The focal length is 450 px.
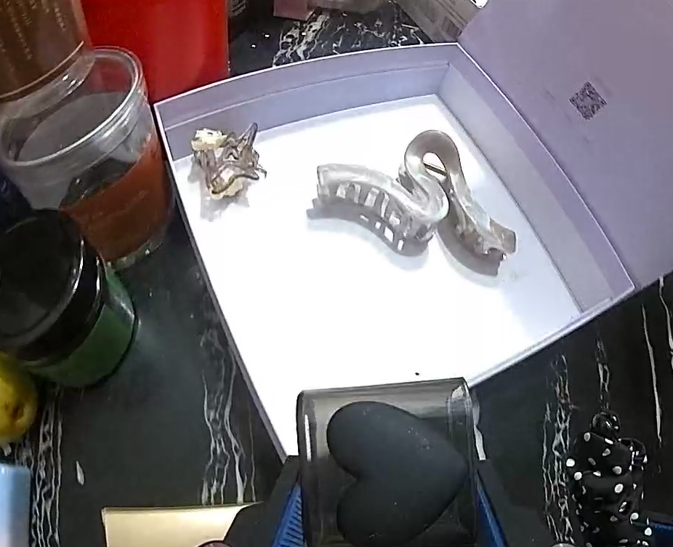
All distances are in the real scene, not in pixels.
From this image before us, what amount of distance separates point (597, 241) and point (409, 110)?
6.73 inches

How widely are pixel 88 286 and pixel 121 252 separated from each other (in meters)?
0.06

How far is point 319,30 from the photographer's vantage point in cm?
37.1

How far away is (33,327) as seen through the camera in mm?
157

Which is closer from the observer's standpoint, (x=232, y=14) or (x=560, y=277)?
(x=560, y=277)

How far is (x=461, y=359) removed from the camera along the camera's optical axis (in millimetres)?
247

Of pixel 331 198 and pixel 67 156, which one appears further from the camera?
pixel 331 198

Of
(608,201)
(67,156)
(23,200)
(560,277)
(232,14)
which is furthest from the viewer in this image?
(232,14)

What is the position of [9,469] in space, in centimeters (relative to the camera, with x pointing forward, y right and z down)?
(17.0, -17.4, 9.0)

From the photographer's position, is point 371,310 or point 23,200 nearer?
point 23,200

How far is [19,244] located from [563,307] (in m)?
0.32

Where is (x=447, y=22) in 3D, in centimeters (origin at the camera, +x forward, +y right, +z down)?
(35.0, 9.1, -23.1)

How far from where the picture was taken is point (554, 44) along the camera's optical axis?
0.755 feet

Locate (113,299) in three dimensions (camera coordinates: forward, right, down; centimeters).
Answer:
(20.4, -11.1, 0.9)

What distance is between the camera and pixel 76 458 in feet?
0.66

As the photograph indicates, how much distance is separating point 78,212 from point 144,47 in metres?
0.09

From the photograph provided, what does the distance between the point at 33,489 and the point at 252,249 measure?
0.19m

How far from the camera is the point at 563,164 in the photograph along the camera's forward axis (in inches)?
9.81

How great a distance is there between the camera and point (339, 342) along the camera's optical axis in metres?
0.24

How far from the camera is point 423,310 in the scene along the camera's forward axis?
0.26 m

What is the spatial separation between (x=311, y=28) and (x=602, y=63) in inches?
10.23

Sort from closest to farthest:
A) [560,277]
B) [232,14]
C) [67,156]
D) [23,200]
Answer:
[67,156], [23,200], [560,277], [232,14]

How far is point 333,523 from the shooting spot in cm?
9.5
